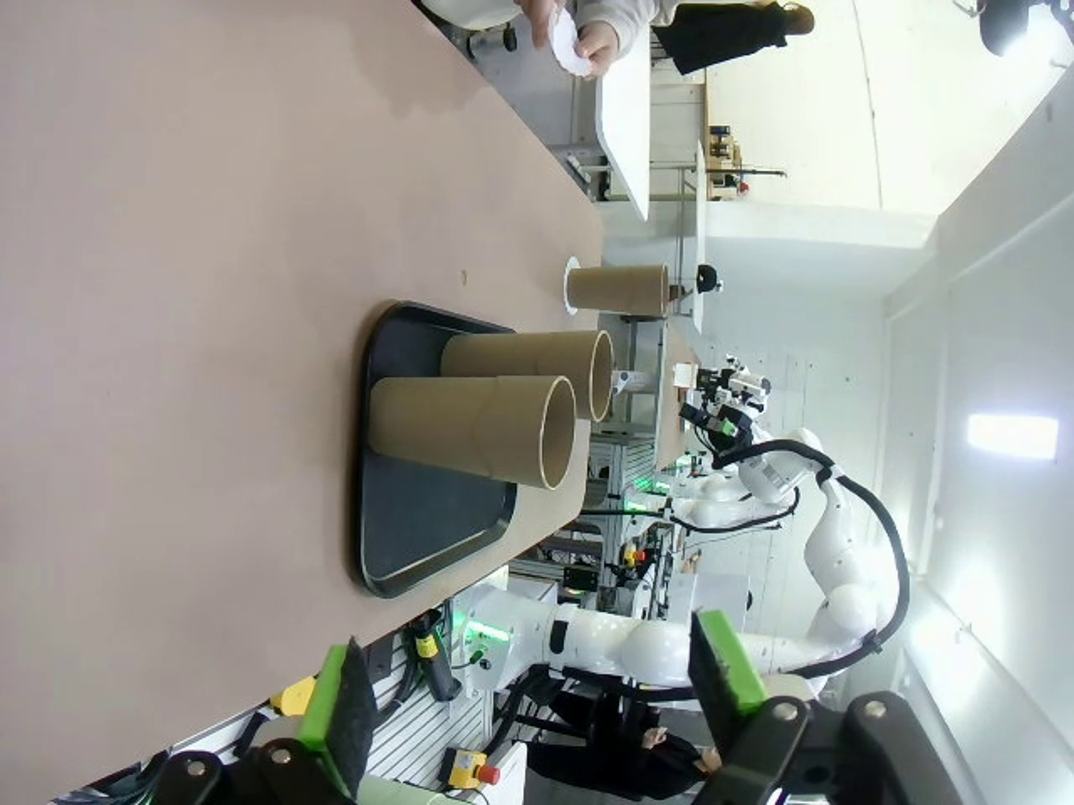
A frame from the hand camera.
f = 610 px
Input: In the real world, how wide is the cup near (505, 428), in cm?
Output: 7.2 centimetres
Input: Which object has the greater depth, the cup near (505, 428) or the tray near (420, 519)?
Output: the tray
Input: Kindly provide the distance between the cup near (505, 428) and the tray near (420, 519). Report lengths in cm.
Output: 20.8 centimetres
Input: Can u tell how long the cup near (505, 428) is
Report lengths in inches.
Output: 6.6 inches
